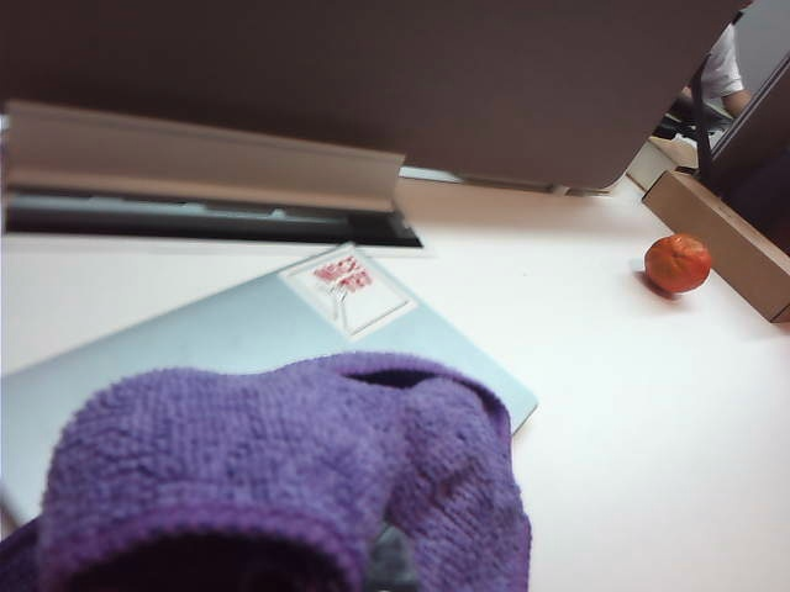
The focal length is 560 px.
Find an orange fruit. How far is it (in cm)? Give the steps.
Position in the image: (678, 262)
Edge pixels: (652, 289), (699, 242)
Apparent size = sqrt((699 - 652)^2 + (289 - 242)^2) = 66 px
Real size ≈ 8.3 cm
Distance = focal length * real size / apparent size = 560 * 8.3 / 66 = 70.4 cm
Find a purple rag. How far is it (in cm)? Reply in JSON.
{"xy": [285, 482], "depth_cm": 9.0}
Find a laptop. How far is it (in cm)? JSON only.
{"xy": [236, 339], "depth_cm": 39.1}
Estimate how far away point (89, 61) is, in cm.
46.2
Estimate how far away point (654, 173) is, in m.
0.991
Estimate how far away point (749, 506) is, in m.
0.495
